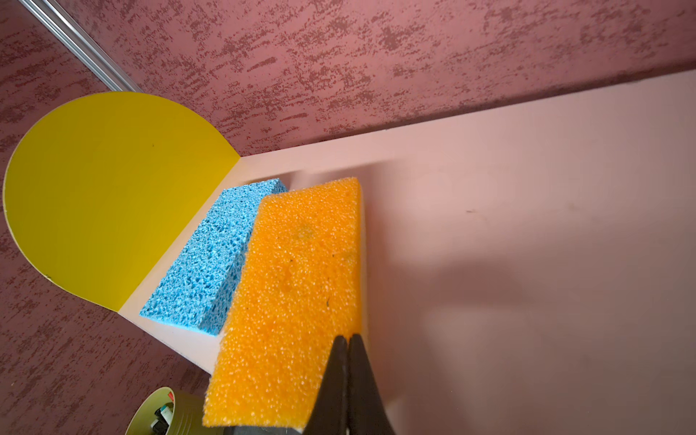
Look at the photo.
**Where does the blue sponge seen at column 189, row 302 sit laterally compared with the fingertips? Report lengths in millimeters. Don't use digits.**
One hundred millimetres to the left

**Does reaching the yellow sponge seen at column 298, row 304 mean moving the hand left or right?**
Left

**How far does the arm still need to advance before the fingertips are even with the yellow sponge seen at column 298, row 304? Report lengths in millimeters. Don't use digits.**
Twenty millimetres

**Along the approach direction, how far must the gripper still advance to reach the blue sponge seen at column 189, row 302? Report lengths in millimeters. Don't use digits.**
Fifty-eight millimetres

